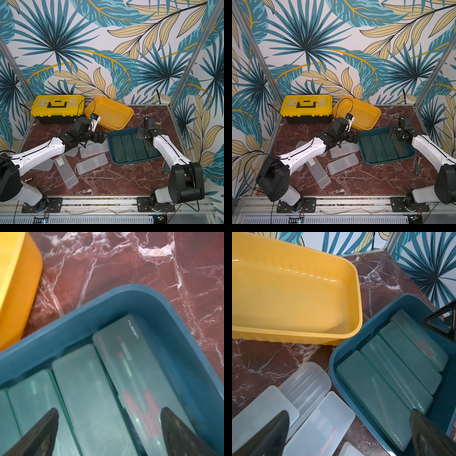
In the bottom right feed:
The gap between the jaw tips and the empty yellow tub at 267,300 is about 0.335 metres.
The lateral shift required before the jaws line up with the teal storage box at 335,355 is 0.026 metres to the left.
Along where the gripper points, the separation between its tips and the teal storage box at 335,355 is 0.140 metres.
